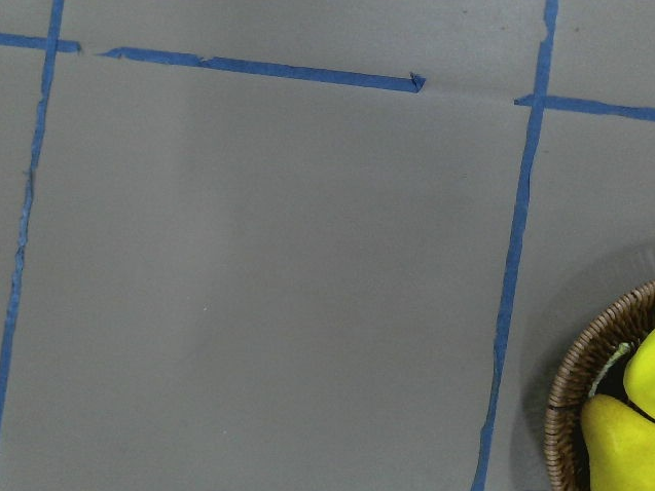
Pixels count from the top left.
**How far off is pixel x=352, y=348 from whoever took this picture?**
Depth: 14.7 in.

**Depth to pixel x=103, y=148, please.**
Close to 15.4 in.

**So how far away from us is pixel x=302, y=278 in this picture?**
Approximately 14.9 in.

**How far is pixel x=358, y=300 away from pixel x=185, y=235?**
I'd say 5.9 in.

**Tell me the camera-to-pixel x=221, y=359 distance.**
Estimated at 15.1 in.

